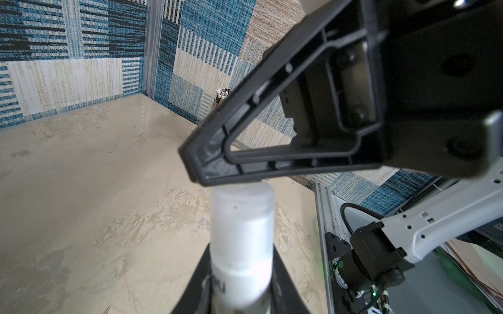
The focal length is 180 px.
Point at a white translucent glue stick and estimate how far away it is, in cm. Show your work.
Position in the image: (243, 298)
Endpoints: (209, 247), (273, 248)
Span in pixels = √((273 - 209)² + (248 - 247)²) = 64 px
Physical span ≈ 2.4 cm
Distance = focal length × physical span / span in pixels = 180 × 2.4 / 64 = 6.8 cm
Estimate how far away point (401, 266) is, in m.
0.293
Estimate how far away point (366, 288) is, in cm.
35.1
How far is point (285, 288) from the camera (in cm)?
6.3
